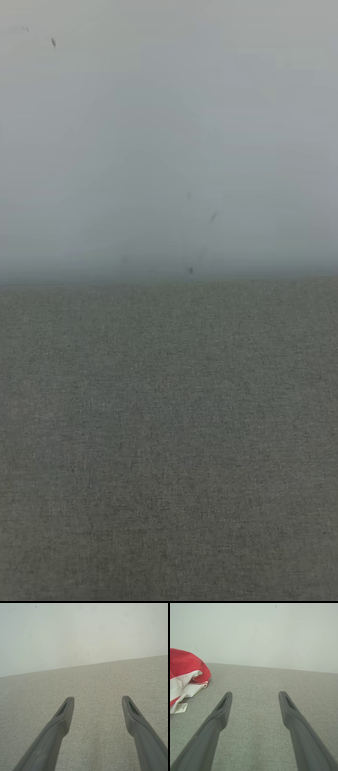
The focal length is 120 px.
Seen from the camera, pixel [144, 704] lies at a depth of 21.6 cm.
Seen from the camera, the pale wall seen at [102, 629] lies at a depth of 57.1 cm.
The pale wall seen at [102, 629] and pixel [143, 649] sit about 22.4 cm from each other.
